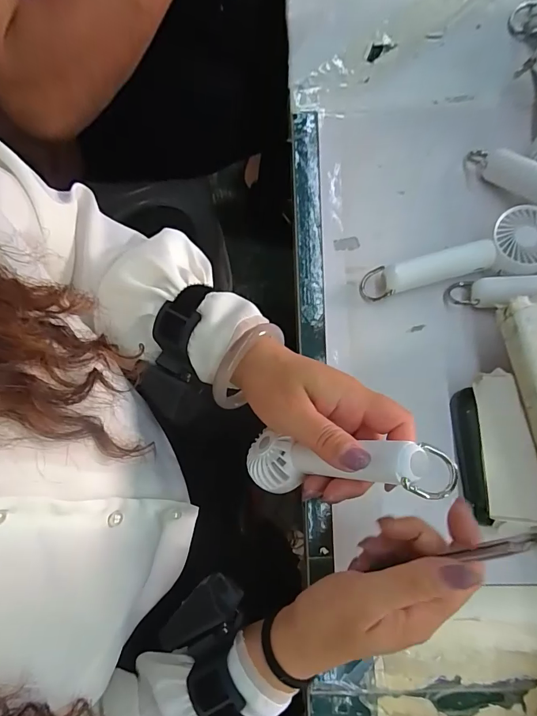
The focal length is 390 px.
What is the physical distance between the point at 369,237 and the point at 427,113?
0.148 m

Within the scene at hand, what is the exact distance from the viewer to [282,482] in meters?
0.281

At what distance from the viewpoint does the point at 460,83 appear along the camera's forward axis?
48.2 centimetres

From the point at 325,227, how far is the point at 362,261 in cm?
4.7

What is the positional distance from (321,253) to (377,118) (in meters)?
0.157

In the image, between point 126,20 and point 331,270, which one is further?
point 126,20

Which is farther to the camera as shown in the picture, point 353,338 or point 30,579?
point 353,338

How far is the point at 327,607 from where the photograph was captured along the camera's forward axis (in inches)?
7.61

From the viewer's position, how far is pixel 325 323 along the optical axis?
0.380m

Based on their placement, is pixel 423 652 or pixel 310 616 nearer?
pixel 310 616

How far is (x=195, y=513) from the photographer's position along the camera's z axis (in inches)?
12.32

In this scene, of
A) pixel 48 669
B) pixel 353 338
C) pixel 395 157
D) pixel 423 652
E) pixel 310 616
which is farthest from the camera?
pixel 395 157

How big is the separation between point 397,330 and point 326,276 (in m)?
0.082

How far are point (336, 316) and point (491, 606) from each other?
0.277 metres

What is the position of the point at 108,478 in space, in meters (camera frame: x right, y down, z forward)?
(-0.100, 0.077, 0.228)

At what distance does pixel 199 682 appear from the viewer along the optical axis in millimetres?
212

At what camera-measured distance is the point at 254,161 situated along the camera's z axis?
48.90 inches

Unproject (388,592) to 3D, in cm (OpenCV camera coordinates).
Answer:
(6.4, 12.6, 18.8)

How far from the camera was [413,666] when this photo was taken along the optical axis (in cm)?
26.7

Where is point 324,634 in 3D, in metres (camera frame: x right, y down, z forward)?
(0.032, 0.156, 0.192)

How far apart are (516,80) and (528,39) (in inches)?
2.36

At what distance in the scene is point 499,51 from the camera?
1.648 ft

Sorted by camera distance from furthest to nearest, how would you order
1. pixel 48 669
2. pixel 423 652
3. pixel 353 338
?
pixel 353 338 → pixel 423 652 → pixel 48 669
